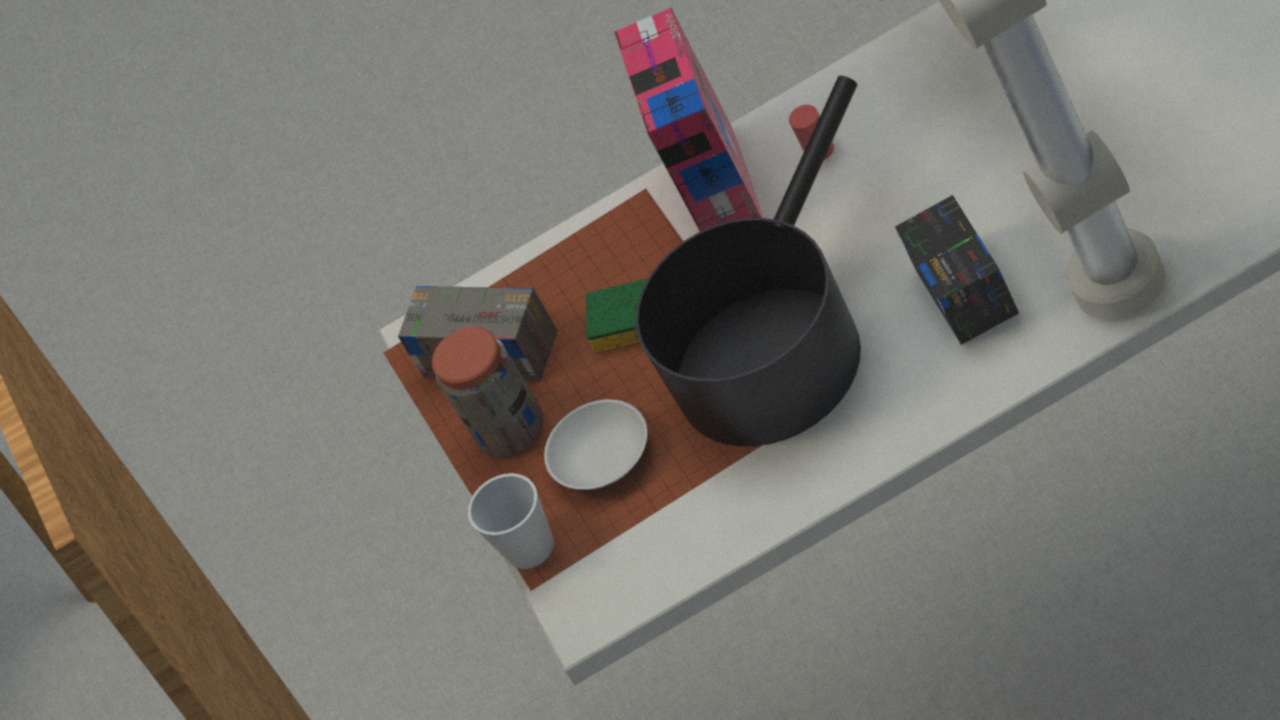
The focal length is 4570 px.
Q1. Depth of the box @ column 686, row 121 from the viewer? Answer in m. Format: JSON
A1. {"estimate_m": 4.53}

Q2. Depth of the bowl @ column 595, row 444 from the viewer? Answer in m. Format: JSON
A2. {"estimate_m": 4.57}

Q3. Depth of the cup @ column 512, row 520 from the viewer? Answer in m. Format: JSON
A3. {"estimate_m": 4.53}

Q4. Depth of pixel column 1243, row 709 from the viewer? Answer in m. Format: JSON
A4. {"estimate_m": 5.08}

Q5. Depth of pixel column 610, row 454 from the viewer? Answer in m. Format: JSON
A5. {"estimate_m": 4.56}

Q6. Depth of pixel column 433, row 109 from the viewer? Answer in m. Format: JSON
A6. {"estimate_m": 6.08}

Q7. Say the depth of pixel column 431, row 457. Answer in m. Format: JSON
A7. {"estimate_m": 5.72}

